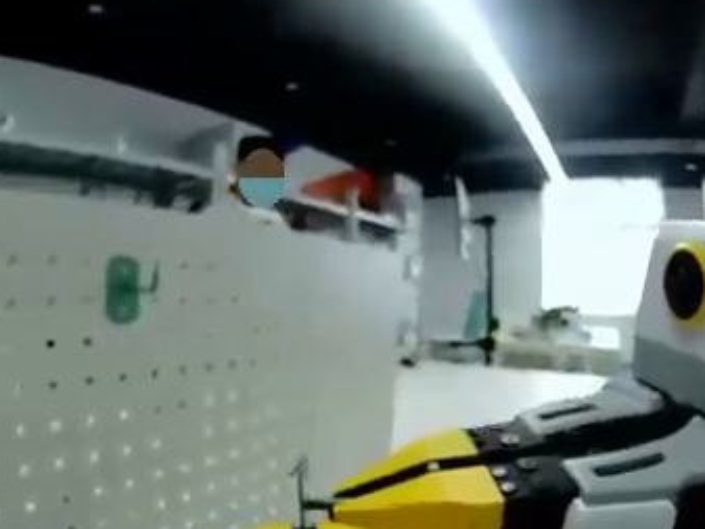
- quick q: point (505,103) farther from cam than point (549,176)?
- No.
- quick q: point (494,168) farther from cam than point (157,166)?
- Yes.
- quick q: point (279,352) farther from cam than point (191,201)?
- No.
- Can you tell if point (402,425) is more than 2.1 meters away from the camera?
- No.
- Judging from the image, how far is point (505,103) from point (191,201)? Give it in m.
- 2.98 meters.
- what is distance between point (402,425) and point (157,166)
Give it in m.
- 2.14 meters.
